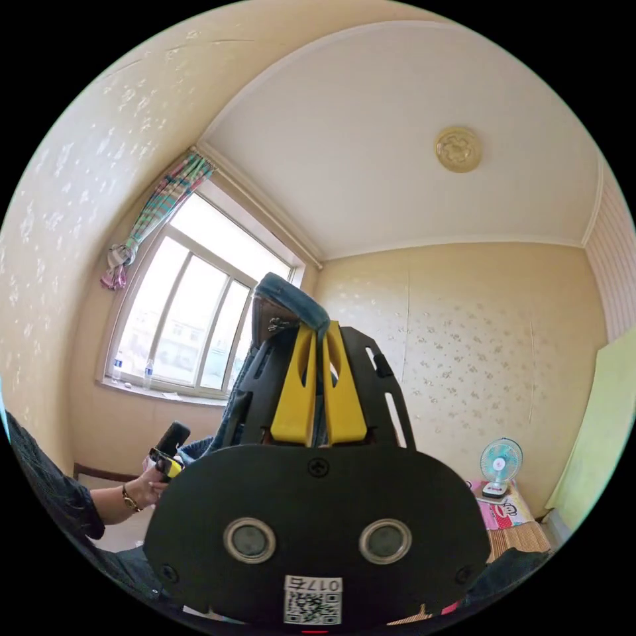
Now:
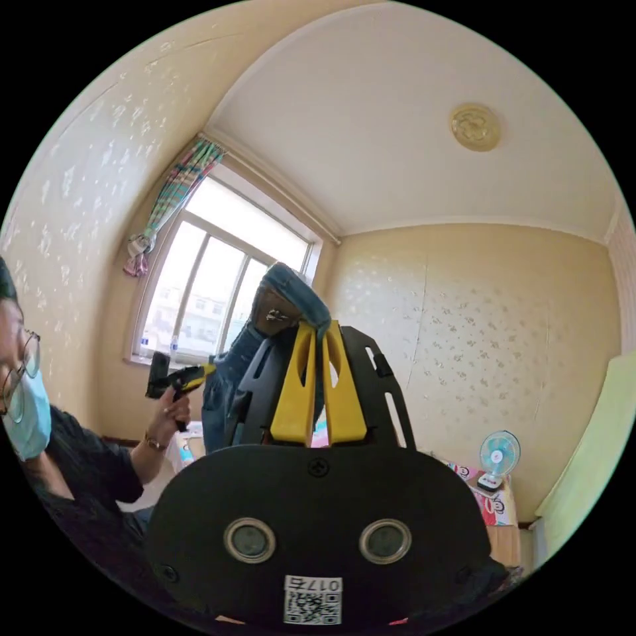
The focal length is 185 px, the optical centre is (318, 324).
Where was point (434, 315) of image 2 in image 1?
[420, 335]
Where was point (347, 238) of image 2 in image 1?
[329, 263]
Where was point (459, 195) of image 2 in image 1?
[438, 215]
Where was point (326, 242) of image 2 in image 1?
[308, 266]
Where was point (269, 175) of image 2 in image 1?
[254, 198]
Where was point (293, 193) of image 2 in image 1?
[277, 217]
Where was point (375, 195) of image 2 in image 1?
[357, 218]
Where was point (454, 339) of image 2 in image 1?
[441, 356]
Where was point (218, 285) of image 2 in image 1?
[199, 305]
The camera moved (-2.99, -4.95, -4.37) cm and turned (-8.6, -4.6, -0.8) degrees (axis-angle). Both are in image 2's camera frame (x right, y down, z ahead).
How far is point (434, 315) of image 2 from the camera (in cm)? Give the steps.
In image 1: (420, 335)
Lens distortion: too large to triangulate
Depth by eye ≈ 176.5 cm
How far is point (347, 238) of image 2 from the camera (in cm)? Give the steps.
In image 1: (329, 263)
Lens distortion: small
Corrected for the turn = (329, 263) rotated by (8.6, 4.6, 0.8) degrees = (346, 230)
Disparity in y = 230 − 238 = -8 px, too small to triangulate
Depth by eye ≈ 273.6 cm
